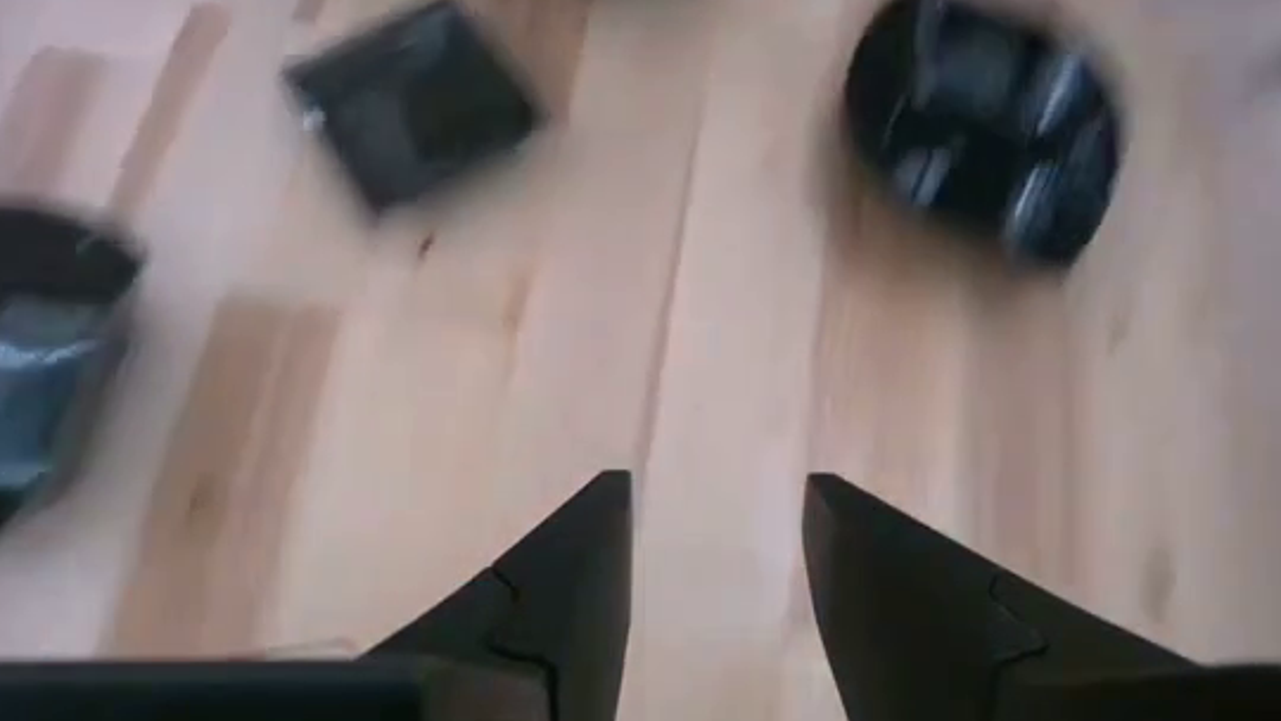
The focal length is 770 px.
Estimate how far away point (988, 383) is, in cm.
22.9
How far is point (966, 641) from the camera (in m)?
0.06
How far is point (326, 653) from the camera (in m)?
0.20
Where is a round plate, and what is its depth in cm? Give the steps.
Position in the image: (983, 117)
Endpoints: (855, 56), (1112, 182)
Span in the image = √((1112 - 855)² + (182 - 56)²) = 286 px
True span ≈ 8.4 cm
Distance from the camera = focal length × true span / span in the image = 770 × 8.4 / 286 = 22.6 cm
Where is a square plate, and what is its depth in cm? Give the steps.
Position in the image: (413, 96)
Endpoints: (329, 147), (497, 55)
Span in the image = √((497 - 329)² + (147 - 55)²) = 192 px
True span ≈ 6.0 cm
Distance from the camera = focal length × true span / span in the image = 770 × 6.0 / 192 = 24.1 cm
